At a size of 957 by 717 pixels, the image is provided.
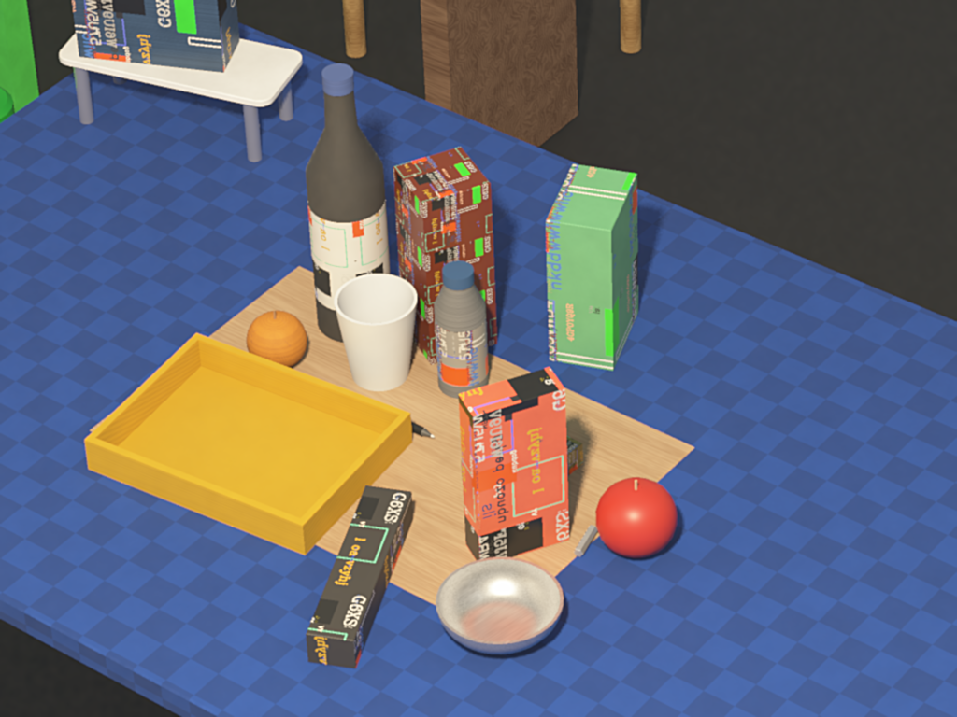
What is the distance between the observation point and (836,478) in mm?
3548

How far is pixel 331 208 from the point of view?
362.7cm

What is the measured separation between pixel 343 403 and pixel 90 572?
0.310m

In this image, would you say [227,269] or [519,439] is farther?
[227,269]

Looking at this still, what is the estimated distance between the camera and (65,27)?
5.272 metres

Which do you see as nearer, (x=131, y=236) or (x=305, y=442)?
(x=305, y=442)

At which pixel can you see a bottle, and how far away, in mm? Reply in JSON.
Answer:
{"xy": [344, 201], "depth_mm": 3619}

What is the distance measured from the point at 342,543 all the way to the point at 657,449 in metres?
0.339

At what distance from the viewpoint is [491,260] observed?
365.3 cm

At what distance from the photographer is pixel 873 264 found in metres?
4.789

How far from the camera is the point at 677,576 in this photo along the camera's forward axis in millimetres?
3450

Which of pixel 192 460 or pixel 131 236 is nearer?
pixel 192 460

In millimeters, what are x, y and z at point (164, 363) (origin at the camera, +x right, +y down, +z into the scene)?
(-311, 5, 3717)

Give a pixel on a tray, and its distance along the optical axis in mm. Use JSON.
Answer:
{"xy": [249, 442], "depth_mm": 3613}

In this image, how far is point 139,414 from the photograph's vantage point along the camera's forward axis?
3.633m

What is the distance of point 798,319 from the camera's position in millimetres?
3736

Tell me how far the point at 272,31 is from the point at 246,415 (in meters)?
1.684

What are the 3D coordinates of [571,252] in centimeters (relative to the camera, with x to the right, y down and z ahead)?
(8.9, -10.2, 360.5)

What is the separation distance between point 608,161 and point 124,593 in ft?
5.489
